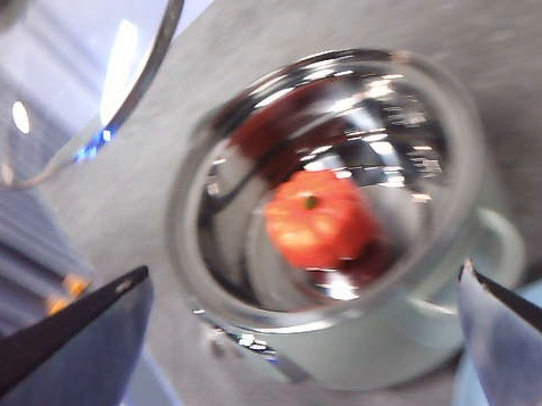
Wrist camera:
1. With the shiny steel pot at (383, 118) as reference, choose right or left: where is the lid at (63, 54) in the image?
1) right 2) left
2
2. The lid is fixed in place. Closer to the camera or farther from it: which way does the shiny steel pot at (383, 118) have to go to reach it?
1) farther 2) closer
2
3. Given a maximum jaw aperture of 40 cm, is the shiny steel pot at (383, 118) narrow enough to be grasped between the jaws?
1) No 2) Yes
2
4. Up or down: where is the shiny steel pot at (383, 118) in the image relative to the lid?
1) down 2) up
1
